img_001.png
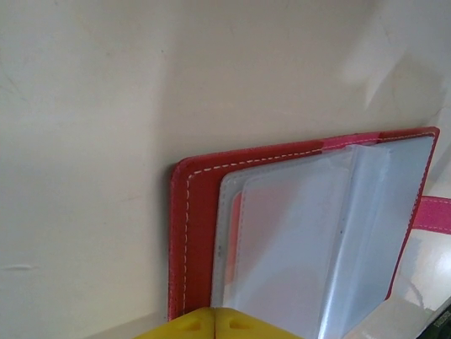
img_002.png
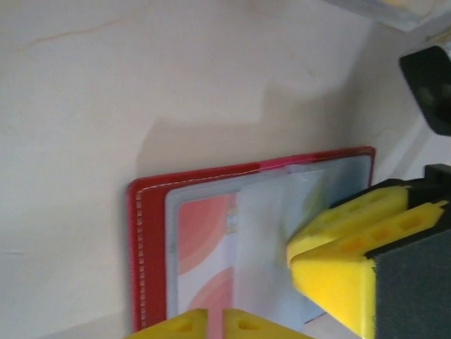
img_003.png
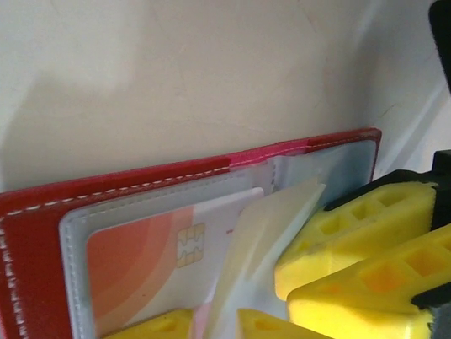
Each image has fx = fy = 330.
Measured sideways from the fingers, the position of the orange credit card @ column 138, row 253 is 2 centimetres to the left.
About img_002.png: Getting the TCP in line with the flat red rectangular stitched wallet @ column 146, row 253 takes 2 centimetres to the left and 1 centimetre up.
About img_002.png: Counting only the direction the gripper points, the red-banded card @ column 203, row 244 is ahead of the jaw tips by 4 centimetres.
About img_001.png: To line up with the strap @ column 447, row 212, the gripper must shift right.
